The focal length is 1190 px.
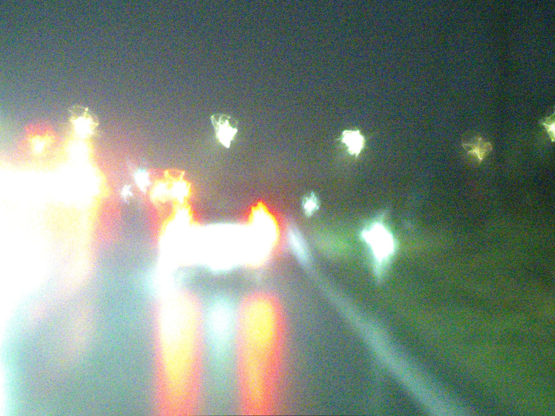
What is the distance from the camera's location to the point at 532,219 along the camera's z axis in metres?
33.3

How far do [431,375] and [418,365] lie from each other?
782 mm

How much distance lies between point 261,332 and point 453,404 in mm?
9396

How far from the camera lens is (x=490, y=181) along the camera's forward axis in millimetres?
47972

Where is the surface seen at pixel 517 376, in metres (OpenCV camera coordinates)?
(2.02, 1.41, 10.01)

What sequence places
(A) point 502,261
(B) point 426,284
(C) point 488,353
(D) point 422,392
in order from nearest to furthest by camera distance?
(D) point 422,392
(C) point 488,353
(B) point 426,284
(A) point 502,261

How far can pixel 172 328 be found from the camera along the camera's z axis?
58.3 feet

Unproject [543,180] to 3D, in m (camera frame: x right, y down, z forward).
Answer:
(7.95, -0.83, 35.63)

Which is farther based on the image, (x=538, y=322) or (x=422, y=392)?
(x=538, y=322)

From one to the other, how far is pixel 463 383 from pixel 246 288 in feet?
27.2

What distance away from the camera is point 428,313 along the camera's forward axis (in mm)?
15251

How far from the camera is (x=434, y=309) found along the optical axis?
53.9 feet

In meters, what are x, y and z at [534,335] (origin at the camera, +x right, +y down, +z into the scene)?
(2.93, 1.44, 13.56)

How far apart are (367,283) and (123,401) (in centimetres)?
1296

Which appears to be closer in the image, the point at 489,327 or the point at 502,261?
the point at 489,327

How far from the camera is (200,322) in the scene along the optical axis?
59.3ft

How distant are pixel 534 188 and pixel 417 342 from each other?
22.9m

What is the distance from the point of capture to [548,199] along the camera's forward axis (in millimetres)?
33240

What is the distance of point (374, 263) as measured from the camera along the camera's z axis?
21.2m

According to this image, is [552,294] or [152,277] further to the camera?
[152,277]

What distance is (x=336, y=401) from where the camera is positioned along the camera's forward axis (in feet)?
29.6

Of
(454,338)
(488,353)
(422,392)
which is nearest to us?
(422,392)

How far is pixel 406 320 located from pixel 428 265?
12.9m
